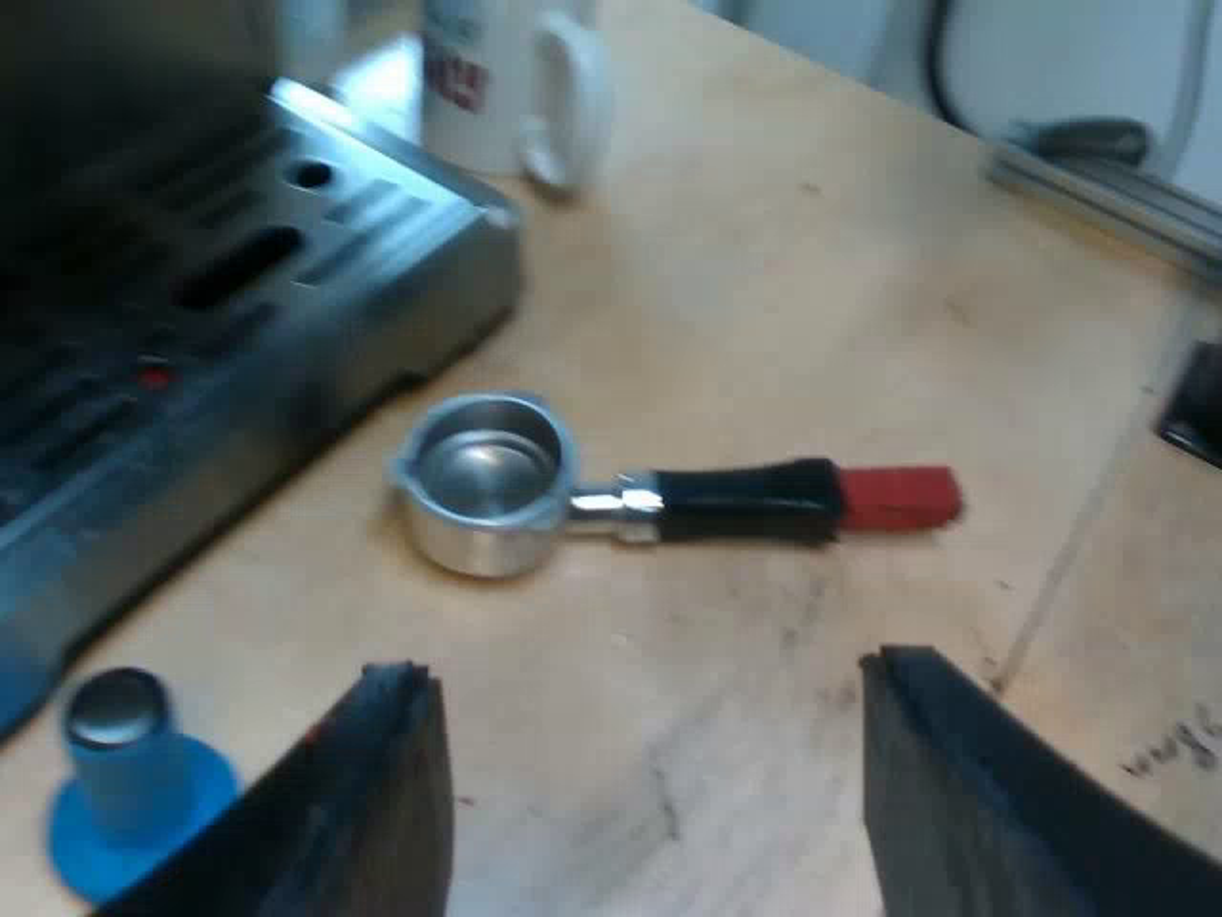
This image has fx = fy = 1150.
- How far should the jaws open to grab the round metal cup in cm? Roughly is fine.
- 6 centimetres
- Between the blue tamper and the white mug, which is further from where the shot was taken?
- the white mug
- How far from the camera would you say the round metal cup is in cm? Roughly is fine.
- 41 centimetres
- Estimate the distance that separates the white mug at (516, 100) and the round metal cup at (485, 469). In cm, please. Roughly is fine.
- 21 centimetres
